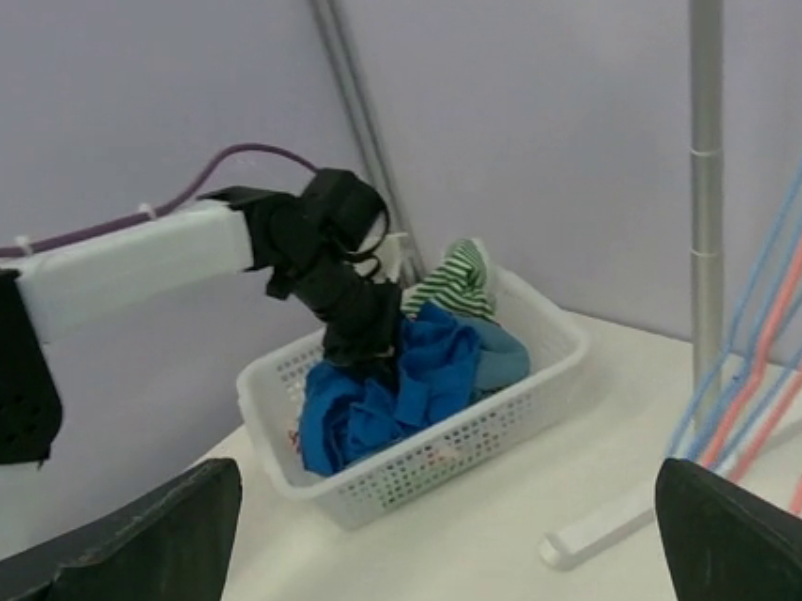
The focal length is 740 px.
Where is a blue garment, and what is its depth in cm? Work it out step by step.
Position in the image: (354, 419)
Edges: (301, 435), (479, 337)
Span in the image = √((479 - 301)² + (435 - 337)²) = 203 px
Actual span ≈ 21.0 cm
Distance = focal length × actual span / span in the image = 740 × 21.0 / 203 = 76.6 cm
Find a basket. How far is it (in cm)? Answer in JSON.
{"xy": [357, 494], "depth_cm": 71.8}
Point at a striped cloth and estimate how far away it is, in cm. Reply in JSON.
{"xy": [461, 282], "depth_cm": 84.9}
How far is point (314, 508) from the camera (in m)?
0.81
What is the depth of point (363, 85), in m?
0.98
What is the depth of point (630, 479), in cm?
73.0
